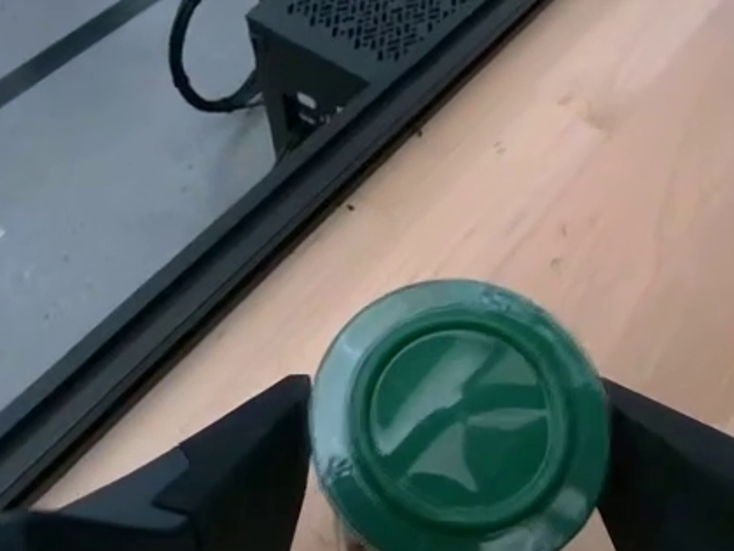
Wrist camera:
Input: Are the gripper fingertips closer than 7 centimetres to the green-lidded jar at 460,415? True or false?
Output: True
